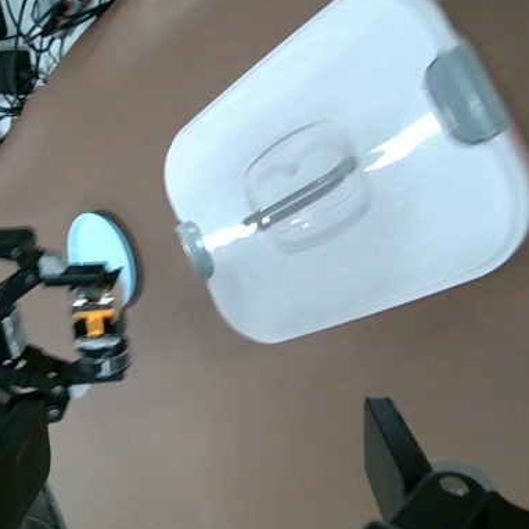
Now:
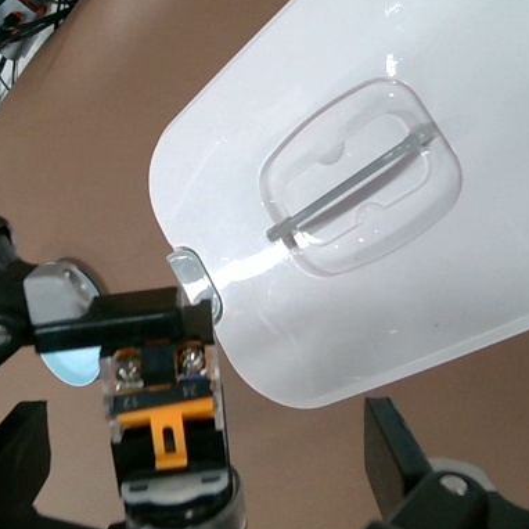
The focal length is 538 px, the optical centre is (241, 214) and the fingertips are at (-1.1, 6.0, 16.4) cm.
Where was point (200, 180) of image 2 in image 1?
[201, 175]
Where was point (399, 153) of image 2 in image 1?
[334, 174]
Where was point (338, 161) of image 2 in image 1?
[295, 174]
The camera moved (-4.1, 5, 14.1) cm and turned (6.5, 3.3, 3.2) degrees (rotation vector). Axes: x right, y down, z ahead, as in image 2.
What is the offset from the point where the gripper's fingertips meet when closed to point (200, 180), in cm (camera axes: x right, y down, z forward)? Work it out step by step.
In image 1: (201, 175)
Lens distortion: small
Corrected for the turn = (201, 175) rotated by (-6.5, -3.3, -3.2) degrees = (169, 239)
Shift in y = 239 − 180 = 59 px
Pixels from centre = 239 − 214 = 25 px
Depth = (focal length × move down − pixels from centre × move ahead) / shift = (538 × 5 − 25 × 14.1) / 59 = (2690 − 352.5) / 59 = 2337.5 / 59 = 39.6 cm
Right of the camera = (x − centre x) × depth / focal length = (200 − 241) × 39.6 / 538 = -3.0 cm
Down from the camera = (y − centre y) × depth / focal length = (180 − 214) × 39.6 / 538 = -2.5 cm
Offset = (right, down, depth) − fingertips = (-3.0, -2.5, 39.6) − (-1.1, 6.0, 16.4) = (-1.9, -8.5, 23.2) cm
Between the fingers? no
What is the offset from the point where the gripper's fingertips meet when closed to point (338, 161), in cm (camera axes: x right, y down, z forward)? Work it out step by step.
In image 1: (295, 174)
Lens distortion: small
Corrected for the turn = (295, 174) rotated by (-6.5, -3.3, -3.2) degrees = (263, 233)
Shift in x = 263 − 338 = -75 px
Pixels from centre = 263 − 241 = 22 px
Depth = (focal length × move right − pixels from centre × move ahead) / shift = (538 × (-4.1) − 22 × 14.1) / (-75) = (-2205.8 − 310.2) / (-75) = -2516 / (-75) = 33.5 cm
Right of the camera = (x − centre x) × depth / focal length = (338 − 241) × 33.5 / 538 = 6.0 cm
Down from the camera = (y − centre y) × depth / focal length = (161 − 214) × 33.5 / 538 = -3.3 cm
Offset = (right, down, depth) − fingertips = (6.0, -3.3, 33.5) − (-1.1, 6.0, 16.4) = (7.1, -9.3, 17.1) cm
Between the fingers? no
